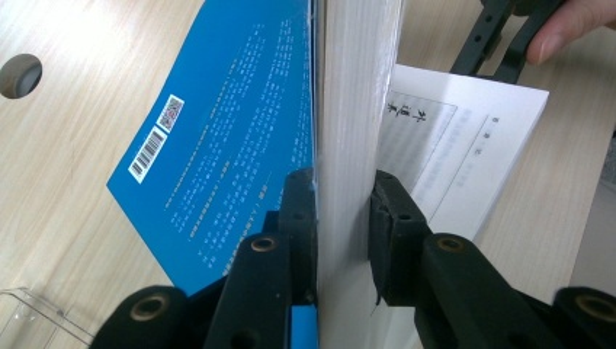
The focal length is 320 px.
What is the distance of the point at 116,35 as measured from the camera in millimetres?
312

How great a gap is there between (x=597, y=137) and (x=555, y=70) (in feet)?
0.200

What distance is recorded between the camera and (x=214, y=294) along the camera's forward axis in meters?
0.067

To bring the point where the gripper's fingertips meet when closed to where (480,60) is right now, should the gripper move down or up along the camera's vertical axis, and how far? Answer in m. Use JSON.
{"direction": "up", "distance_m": 0.070}

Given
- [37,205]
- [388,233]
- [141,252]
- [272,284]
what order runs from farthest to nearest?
1. [37,205]
2. [141,252]
3. [388,233]
4. [272,284]

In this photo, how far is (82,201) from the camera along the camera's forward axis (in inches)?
10.94

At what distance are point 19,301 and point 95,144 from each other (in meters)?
0.145

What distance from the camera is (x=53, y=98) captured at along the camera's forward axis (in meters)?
0.306

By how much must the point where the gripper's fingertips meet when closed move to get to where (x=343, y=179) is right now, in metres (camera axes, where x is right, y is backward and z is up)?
(0.000, 0.025, 0.006)

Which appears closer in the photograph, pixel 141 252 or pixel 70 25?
pixel 141 252

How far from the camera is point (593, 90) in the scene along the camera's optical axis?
24.5 cm

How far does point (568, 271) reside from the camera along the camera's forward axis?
221 mm

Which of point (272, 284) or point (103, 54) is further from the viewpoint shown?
point (103, 54)

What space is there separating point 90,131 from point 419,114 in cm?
29.2

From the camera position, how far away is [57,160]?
29.0cm

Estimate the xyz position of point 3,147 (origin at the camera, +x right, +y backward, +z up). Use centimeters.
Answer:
(-29.2, -30.0, 2.6)

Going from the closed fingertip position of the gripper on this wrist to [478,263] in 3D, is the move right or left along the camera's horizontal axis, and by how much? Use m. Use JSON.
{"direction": "right", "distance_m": 0.025}

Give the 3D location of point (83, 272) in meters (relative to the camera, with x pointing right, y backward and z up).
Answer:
(-0.190, -0.264, -0.082)

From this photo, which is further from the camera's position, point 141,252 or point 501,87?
point 141,252

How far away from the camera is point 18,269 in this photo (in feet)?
0.890

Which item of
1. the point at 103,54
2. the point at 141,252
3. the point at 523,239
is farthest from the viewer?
the point at 103,54

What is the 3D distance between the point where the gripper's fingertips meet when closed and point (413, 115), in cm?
7.2

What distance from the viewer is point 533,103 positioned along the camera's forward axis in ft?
0.441

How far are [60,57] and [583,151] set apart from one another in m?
0.475

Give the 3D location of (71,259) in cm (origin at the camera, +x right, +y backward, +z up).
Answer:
(-20.2, -26.7, -7.2)

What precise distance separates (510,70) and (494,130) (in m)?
0.048

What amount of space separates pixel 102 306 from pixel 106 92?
0.632 feet
